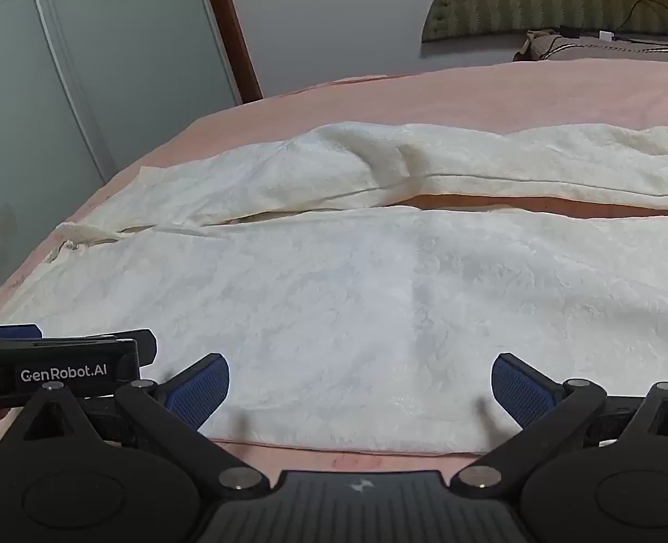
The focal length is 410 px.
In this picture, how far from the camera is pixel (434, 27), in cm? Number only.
110.0
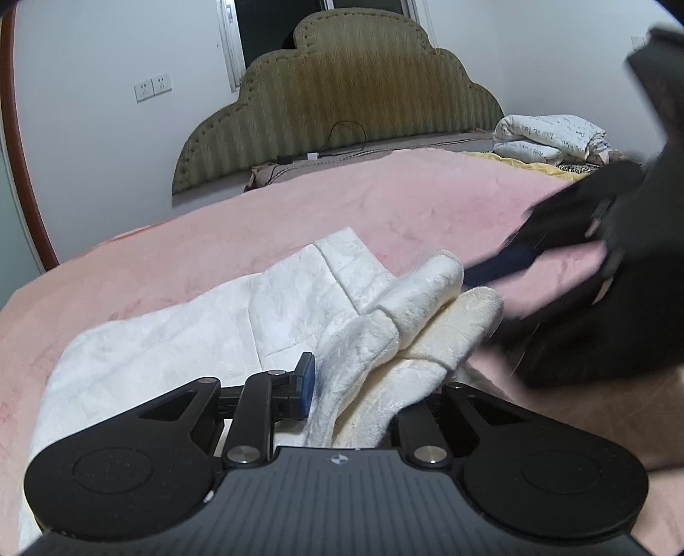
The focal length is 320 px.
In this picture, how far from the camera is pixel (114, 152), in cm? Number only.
102.2
